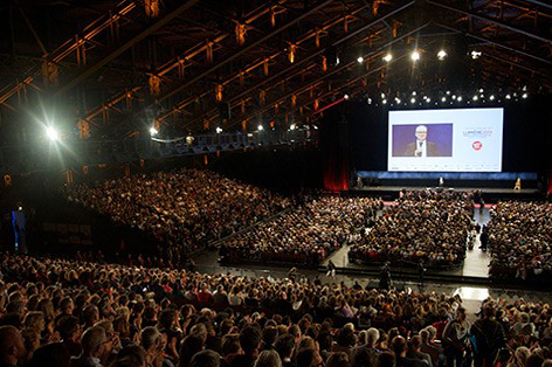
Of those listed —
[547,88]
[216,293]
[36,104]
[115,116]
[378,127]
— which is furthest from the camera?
[378,127]

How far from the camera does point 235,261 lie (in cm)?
2111

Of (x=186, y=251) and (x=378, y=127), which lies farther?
(x=378, y=127)

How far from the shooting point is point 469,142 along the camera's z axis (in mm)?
33670

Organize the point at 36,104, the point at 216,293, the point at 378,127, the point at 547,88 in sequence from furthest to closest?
the point at 378,127 → the point at 547,88 → the point at 36,104 → the point at 216,293

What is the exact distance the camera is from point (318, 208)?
29.3 m

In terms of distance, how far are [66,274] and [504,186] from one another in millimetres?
32656

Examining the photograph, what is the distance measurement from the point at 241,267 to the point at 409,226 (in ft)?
27.7

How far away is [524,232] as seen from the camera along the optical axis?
21.4 meters

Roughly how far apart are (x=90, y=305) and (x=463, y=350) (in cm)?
569

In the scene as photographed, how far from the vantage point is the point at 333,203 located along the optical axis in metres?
29.8

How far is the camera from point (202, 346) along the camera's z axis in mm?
4058

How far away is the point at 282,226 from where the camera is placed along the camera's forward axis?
24720 mm

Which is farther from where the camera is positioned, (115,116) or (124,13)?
(115,116)

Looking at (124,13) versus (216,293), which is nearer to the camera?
(216,293)

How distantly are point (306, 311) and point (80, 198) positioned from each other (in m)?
16.2

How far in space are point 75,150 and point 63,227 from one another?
6.04 m

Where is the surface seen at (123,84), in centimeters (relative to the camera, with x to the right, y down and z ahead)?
(-730, -472, 2238)

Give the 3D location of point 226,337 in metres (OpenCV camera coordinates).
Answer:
(-0.49, 1.51, 4.54)

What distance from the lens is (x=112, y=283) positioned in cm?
1150

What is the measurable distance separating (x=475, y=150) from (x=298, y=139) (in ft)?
44.6

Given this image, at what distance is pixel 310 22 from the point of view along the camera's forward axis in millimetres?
22352

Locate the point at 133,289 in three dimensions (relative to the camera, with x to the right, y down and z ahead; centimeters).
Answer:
(-337, 251, 1098)
